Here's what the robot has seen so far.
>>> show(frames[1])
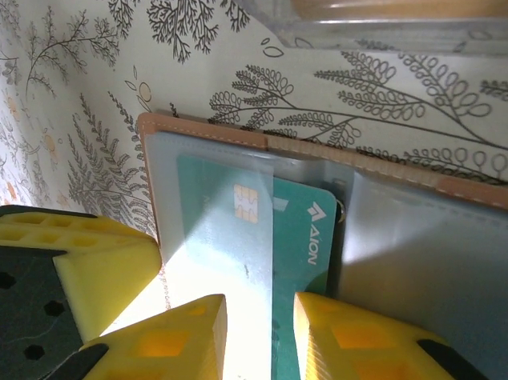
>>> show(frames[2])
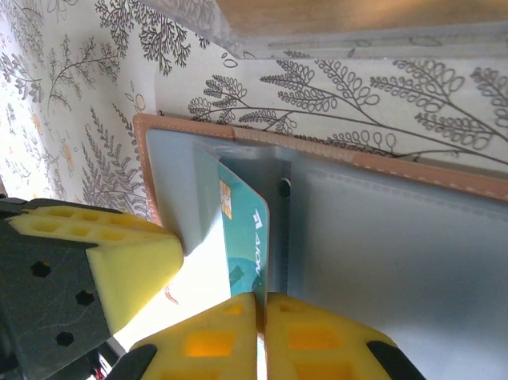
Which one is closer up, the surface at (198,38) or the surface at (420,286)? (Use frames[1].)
the surface at (420,286)
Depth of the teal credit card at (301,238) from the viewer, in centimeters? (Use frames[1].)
8.6 cm
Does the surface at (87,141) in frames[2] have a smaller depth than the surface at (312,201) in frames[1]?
no
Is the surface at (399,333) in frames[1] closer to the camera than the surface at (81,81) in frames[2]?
yes
